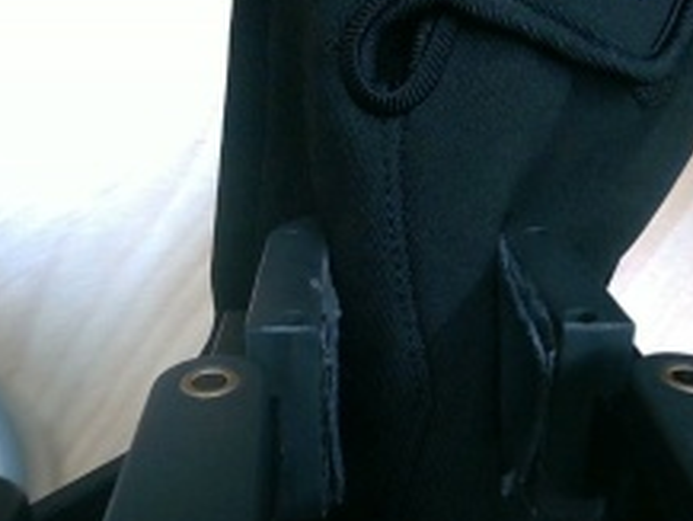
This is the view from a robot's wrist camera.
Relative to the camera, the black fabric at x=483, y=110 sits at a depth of 82 millimeters.
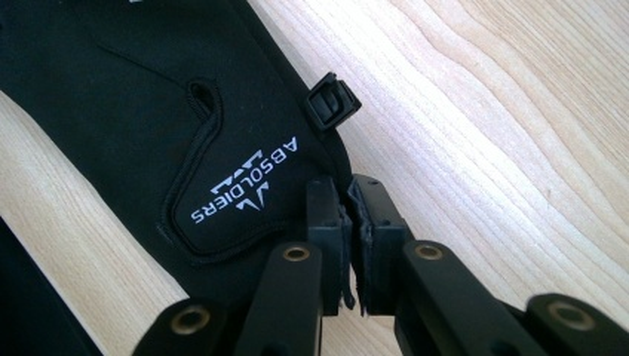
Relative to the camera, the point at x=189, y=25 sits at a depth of 106 millimeters.
